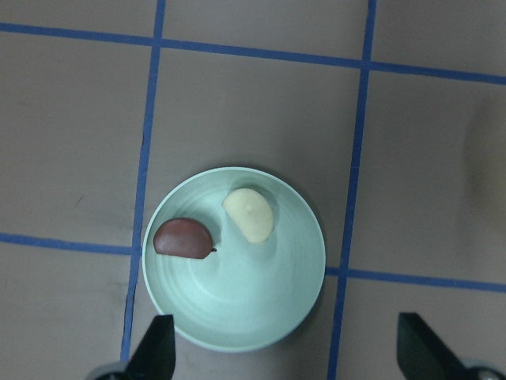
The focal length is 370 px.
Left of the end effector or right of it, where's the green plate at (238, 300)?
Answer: Left.
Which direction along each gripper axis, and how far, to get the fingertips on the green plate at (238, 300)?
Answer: Left 3.2 centimetres / down 9.7 centimetres / forward 25.6 centimetres.
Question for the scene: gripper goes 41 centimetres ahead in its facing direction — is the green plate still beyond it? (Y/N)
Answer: N.
